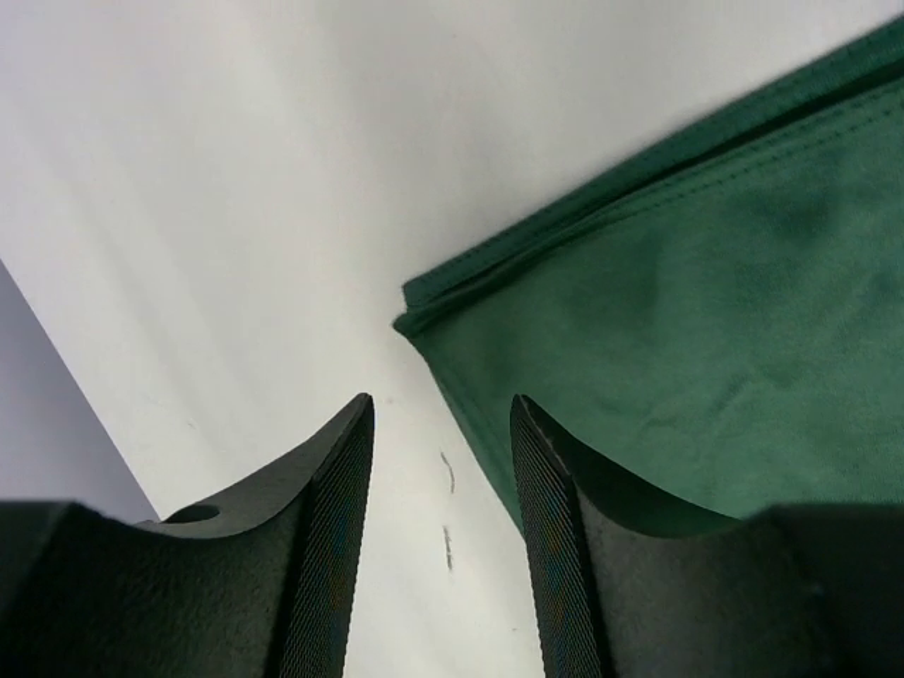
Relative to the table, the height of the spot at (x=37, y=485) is 3 centimeters.
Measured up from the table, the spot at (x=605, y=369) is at 0 centimeters.
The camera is 16 centimeters above the table.
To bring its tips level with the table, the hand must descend 5 centimeters.
